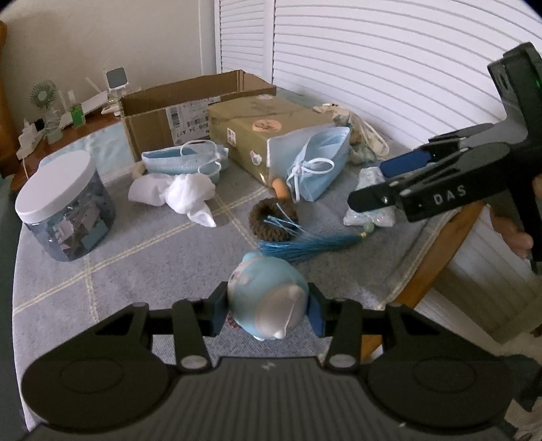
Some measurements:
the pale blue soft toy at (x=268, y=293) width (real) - 4.3 cm.
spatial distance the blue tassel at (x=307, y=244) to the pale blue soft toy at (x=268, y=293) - 9.1 cm.
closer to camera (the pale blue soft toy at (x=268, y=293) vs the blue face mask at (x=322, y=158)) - The pale blue soft toy.
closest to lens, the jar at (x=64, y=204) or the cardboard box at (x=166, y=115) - The jar.
